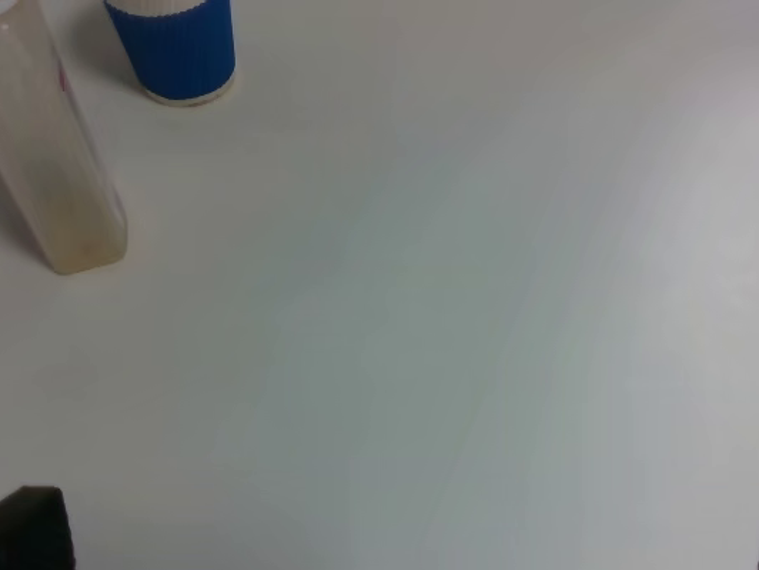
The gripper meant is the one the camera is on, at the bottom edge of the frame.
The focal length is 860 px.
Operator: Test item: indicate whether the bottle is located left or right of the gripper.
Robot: left
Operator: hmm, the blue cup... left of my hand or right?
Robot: left
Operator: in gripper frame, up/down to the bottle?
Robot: 1.6cm up
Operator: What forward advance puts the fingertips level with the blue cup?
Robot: 38.6cm
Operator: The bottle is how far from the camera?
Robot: 35.6cm
